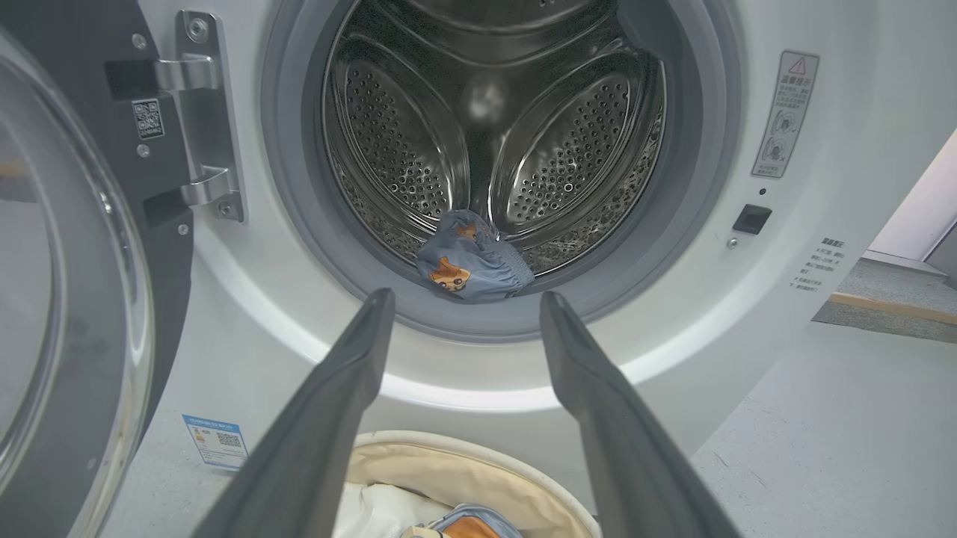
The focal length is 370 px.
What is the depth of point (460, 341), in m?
0.358
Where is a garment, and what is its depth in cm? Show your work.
Pixel: (471, 258)
Opposite edges: (431, 236), (511, 295)
Apparent size = √((511 − 431)² + (295 − 236)²) = 99 px
Actual size ≈ 11.1 cm
Depth = focal length × actual size / apparent size = 370 × 11.1 / 99 = 41.5 cm
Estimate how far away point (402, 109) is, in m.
0.606
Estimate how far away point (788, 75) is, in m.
0.228
